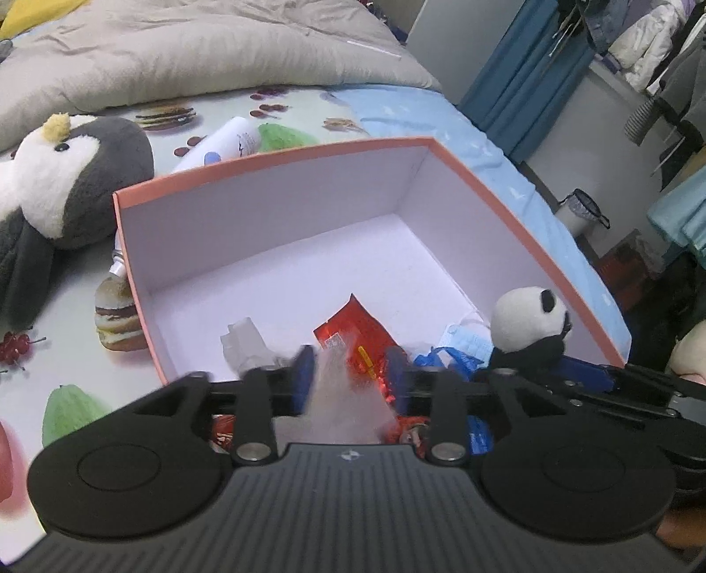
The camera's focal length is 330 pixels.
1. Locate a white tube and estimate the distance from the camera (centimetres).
(230,141), 32 centimetres
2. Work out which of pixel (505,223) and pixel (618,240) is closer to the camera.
pixel (505,223)
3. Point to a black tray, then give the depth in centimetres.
I can't spot any black tray.
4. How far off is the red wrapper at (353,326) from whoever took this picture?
27 centimetres
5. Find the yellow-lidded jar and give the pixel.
I can't answer that: there isn't a yellow-lidded jar in the photo.
